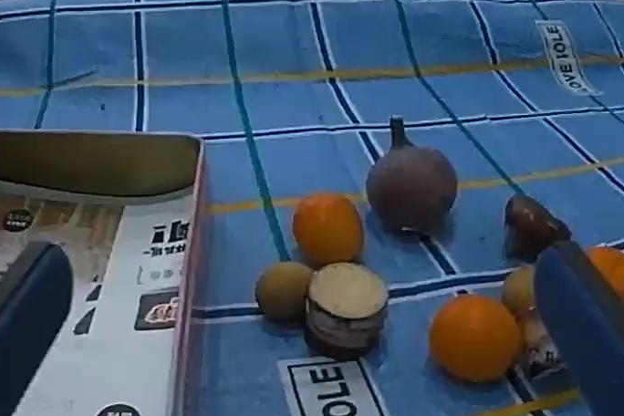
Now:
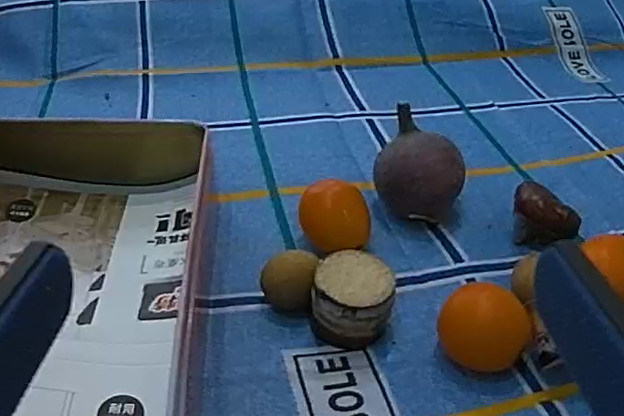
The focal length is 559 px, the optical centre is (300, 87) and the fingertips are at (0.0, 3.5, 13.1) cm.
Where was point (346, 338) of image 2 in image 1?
[339, 349]
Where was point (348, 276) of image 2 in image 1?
[342, 288]
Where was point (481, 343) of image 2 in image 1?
[473, 353]
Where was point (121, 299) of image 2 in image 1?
[118, 309]
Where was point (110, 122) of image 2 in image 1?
[107, 134]
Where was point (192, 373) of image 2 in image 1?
[190, 382]
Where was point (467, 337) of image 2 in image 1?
[459, 347]
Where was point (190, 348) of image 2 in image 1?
[187, 358]
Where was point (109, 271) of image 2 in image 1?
[105, 281]
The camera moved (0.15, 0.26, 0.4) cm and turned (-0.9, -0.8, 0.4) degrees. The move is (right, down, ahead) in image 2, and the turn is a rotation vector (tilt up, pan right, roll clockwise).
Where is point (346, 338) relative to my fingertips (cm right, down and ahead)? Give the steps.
Same point in image 1: (339, 349)
Lens distortion: too large to triangulate
Depth ~ 21.3 cm
Right of the camera ~ 1.9 cm
Down from the camera ~ 10.3 cm
Offset = (right, down, depth) - fingertips = (1.9, 10.3, 21.3) - (0.0, 3.5, 13.1) = (1.9, 6.8, 8.2) cm
Between the fingers? no
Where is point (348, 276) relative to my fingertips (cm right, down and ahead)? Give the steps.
Same point in image 1: (342, 288)
Lens distortion: small
Without the rotation = (342, 288) rotated by (0.9, 0.8, -0.4) degrees = (351, 278)
Shift in x = 351 - 348 = 3 px, too small to triangulate
Depth ~ 21.7 cm
Right of the camera ~ 1.9 cm
Down from the camera ~ 7.7 cm
Offset = (right, down, depth) - fingertips = (1.9, 7.7, 21.7) - (0.0, 3.5, 13.1) = (1.9, 4.2, 8.6) cm
Between the fingers? no
